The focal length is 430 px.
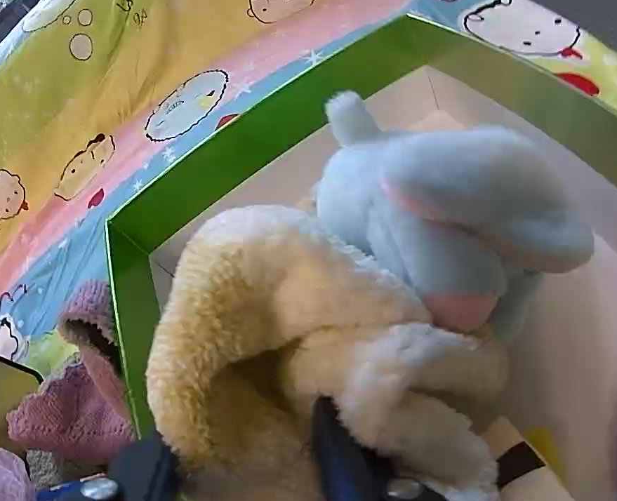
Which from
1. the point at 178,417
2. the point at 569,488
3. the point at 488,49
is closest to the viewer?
the point at 178,417

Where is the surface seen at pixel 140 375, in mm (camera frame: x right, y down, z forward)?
(-61, 45, 144)

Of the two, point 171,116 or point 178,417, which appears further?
point 171,116

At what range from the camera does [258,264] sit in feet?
0.34

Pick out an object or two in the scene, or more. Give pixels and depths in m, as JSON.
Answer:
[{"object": "purple plush", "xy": [86, 403], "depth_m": 0.206}, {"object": "green box", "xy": [128, 290], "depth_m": 0.180}, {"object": "cream plush toy", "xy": [290, 318], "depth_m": 0.101}, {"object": "light blue plush", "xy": [451, 206], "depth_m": 0.107}]

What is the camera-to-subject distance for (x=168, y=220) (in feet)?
0.73

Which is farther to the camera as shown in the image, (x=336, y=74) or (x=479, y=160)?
(x=336, y=74)

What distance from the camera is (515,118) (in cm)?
18.0

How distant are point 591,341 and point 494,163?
93 mm

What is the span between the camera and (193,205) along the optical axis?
22.3 centimetres

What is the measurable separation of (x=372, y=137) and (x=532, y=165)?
0.183 ft

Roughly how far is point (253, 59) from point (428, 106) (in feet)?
0.71

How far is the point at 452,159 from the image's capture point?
0.11 metres

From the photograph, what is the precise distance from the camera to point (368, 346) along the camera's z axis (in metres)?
0.10

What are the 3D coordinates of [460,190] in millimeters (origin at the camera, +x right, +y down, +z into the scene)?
(40, -16, 107)

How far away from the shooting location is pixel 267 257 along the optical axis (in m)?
0.10

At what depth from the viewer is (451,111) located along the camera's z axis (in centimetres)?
23.6

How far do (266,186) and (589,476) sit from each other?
8.20 inches
